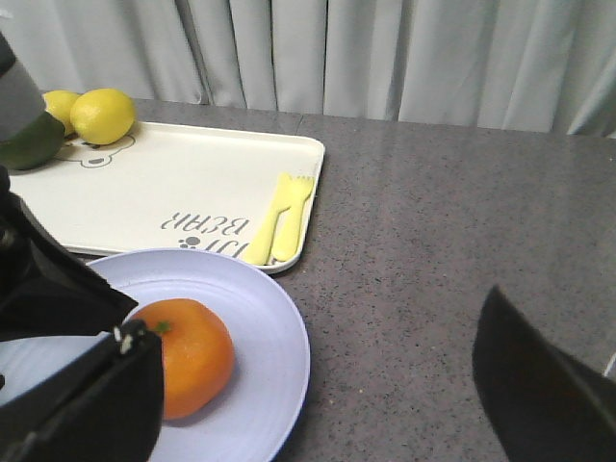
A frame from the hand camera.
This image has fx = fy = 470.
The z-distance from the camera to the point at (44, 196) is 19.9 inches.
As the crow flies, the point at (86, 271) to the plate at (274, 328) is 5.7 inches.
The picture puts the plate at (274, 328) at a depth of 13.9 inches.
